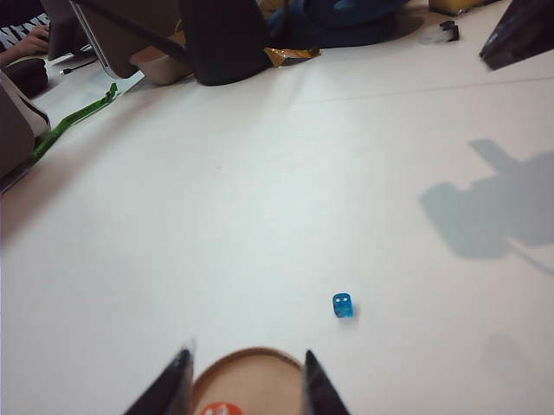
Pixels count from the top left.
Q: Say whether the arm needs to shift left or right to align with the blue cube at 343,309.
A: Right.
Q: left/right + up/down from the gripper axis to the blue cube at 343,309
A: Right: 0.046 m, down: 0.102 m.
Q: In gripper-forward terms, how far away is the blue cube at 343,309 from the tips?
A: Around 0.127 m.
